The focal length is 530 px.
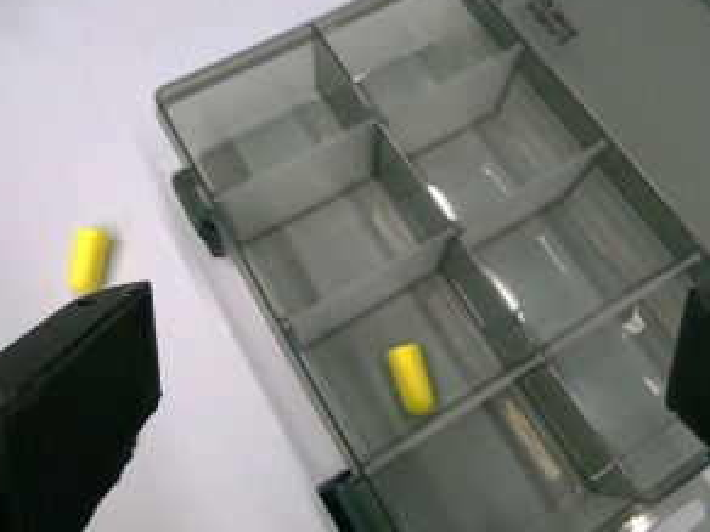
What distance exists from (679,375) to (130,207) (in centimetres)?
20.3

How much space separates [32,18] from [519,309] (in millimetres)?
262

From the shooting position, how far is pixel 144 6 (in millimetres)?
254

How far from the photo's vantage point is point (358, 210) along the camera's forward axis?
8.53 inches

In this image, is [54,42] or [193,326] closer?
[193,326]

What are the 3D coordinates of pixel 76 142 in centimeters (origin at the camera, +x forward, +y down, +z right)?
(23.0, -5.4, -12.1)

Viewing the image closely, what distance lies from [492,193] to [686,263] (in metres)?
0.08

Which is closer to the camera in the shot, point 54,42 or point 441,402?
point 441,402

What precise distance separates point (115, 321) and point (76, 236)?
14.8cm

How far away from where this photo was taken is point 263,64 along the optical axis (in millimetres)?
201

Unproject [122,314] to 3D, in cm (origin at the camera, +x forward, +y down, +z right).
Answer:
(7.8, 0.7, -3.4)

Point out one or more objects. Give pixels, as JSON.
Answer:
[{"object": "organizer box", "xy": [526, 212]}]

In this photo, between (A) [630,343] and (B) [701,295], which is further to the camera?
(A) [630,343]

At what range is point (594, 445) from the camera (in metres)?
0.16

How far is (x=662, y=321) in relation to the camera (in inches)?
7.89

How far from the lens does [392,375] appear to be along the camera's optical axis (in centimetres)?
19.5

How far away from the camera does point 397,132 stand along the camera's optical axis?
0.20 m

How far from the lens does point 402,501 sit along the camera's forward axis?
0.18 m
